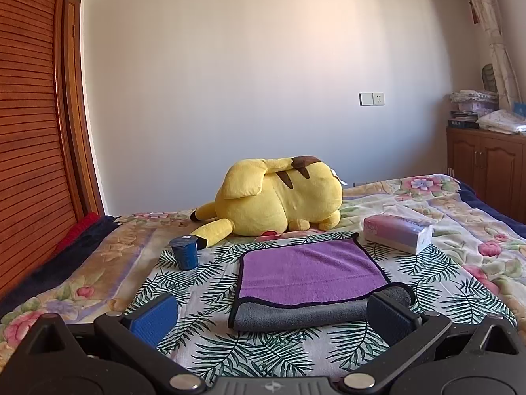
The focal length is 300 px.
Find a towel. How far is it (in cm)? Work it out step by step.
Pixel: (307, 273)
Edge pixels: (235, 292), (385, 274)
Size in pixels = √((385 − 235)² + (292 − 274)²) = 151 px
True size ≈ 29.3 cm
Distance from the camera = focal length × true size / size in pixels = 300 × 29.3 / 151 = 58.2 cm
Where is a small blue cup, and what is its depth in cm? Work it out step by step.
Pixel: (185, 252)
Edge pixels: (182, 235), (184, 270)
Size in pixels = √((184 − 182)² + (270 − 235)²) = 35 px
True size ≈ 8.2 cm
Distance from the camera = focal length × true size / size in pixels = 300 × 8.2 / 35 = 70.3 cm
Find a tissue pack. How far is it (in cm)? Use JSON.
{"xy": [398, 230], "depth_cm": 63.5}
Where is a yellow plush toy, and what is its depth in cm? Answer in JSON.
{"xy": [280, 202], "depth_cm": 86.3}
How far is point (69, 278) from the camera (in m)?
0.599
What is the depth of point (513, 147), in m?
1.138
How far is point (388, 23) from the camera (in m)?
1.540
